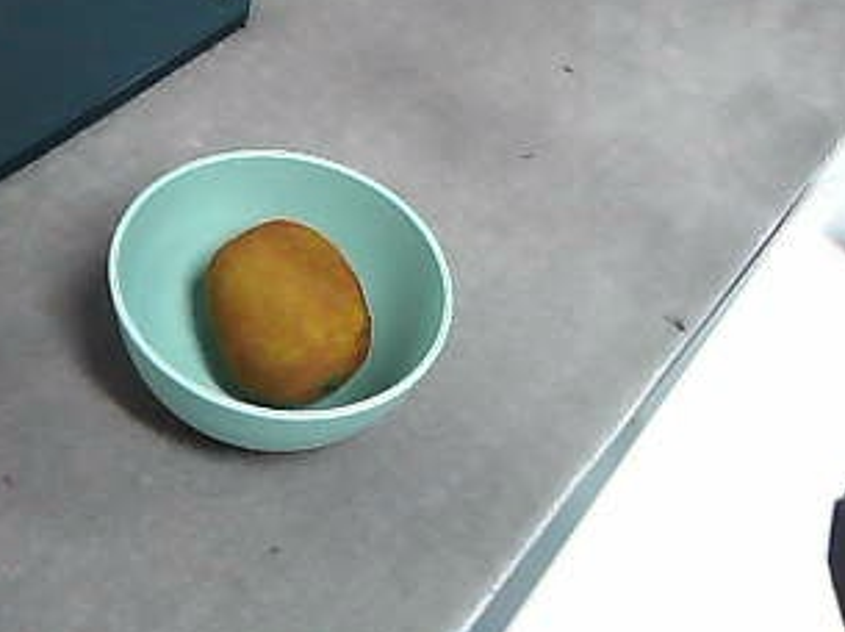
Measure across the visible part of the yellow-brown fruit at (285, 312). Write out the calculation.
Actual span ≈ 5.7 cm
Edge pixels: (215, 343), (359, 280)
Span in pixels = √((359 − 215)² + (343 − 280)²) = 157 px
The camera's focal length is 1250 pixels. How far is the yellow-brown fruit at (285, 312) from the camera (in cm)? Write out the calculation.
Distance from the camera = focal length × actual span / span in pixels = 1250 × 5.7 / 157 = 45.4 cm
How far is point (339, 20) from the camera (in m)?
0.624
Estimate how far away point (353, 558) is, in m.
0.433
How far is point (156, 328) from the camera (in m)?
0.462
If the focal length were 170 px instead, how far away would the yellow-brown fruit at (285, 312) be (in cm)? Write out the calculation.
Distance from the camera = focal length × actual span / span in pixels = 170 × 5.7 / 157 = 6.2 cm
